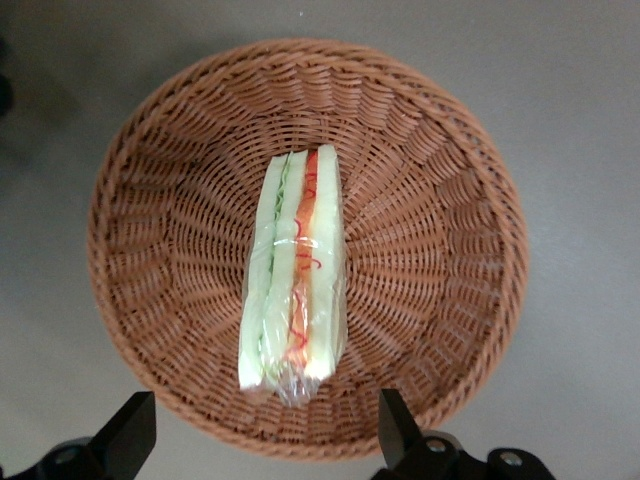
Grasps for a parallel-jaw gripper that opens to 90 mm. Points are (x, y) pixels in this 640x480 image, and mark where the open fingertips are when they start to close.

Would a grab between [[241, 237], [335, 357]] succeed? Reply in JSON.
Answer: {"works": false, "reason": "slips"}

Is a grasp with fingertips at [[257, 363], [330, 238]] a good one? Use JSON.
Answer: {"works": false, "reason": "slips"}

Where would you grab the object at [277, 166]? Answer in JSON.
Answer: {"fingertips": [[215, 296], [367, 300]]}

